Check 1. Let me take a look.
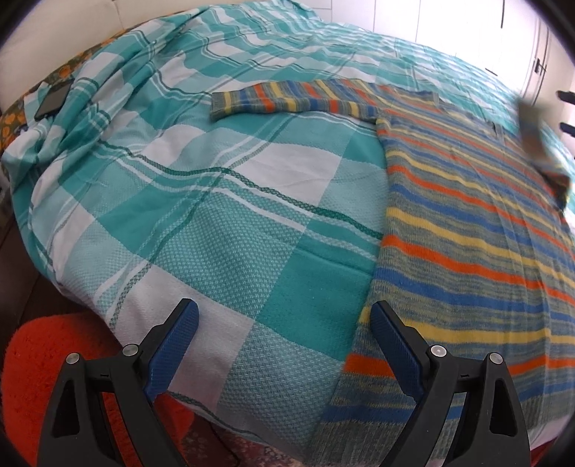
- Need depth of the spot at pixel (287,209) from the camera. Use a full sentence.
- The z-distance from the camera to the spot at pixel (287,209) is 6.5 inches.
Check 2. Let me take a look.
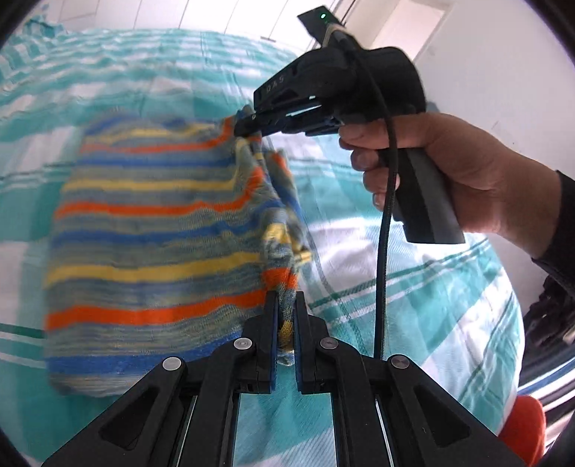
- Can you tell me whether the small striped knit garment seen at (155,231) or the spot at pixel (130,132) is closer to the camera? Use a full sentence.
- Of the two, the small striped knit garment seen at (155,231) and the spot at pixel (130,132), the one nearest the camera is the small striped knit garment seen at (155,231).
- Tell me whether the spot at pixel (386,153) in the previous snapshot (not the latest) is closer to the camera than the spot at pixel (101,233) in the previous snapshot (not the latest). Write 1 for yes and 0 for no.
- 0
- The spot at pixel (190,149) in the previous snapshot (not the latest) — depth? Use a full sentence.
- By my estimate, the spot at pixel (190,149) in the previous snapshot (not the latest) is 9.0 inches from the camera.
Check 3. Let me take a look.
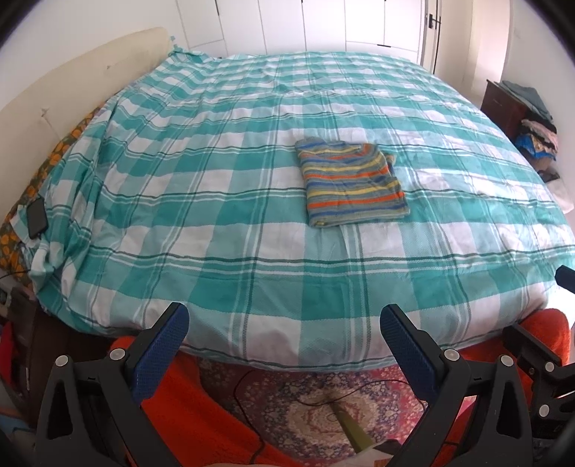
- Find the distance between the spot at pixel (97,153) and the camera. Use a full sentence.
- The distance from the camera to the spot at pixel (97,153) is 19.2 inches.
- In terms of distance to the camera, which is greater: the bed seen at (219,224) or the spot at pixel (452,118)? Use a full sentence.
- Between the bed seen at (219,224) and the spot at pixel (452,118), the object deeper in the scene is the spot at pixel (452,118).
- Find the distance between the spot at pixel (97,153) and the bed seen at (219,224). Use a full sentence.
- Going straight from the spot at pixel (97,153) to the bed seen at (219,224) covers 19.6 inches.
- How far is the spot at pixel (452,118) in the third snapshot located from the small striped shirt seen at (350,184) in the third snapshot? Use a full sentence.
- distance from the spot at pixel (452,118) in the third snapshot to the small striped shirt seen at (350,184) in the third snapshot is roughly 24.5 inches
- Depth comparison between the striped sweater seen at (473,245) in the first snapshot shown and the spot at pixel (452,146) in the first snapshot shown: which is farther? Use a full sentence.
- Between the striped sweater seen at (473,245) in the first snapshot shown and the spot at pixel (452,146) in the first snapshot shown, the greater distance from the camera belongs to the spot at pixel (452,146) in the first snapshot shown.
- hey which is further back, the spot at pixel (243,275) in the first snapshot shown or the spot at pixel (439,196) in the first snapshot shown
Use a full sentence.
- As for the spot at pixel (243,275) in the first snapshot shown and the spot at pixel (439,196) in the first snapshot shown, the farther away is the spot at pixel (439,196) in the first snapshot shown.
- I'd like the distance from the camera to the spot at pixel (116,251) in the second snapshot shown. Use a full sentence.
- Measured from the camera, the spot at pixel (116,251) in the second snapshot shown is 5.0 inches away.
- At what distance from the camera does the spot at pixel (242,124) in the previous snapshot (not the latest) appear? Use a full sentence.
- The spot at pixel (242,124) in the previous snapshot (not the latest) appears at a camera distance of 8.5 inches.
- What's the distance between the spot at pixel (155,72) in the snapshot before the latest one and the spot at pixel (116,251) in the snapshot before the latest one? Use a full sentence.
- The real-world distance between the spot at pixel (155,72) in the snapshot before the latest one and the spot at pixel (116,251) in the snapshot before the latest one is approximately 17.0 inches.
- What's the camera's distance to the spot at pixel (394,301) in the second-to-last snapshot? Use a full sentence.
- The range from the camera to the spot at pixel (394,301) in the second-to-last snapshot is 7.9 inches.
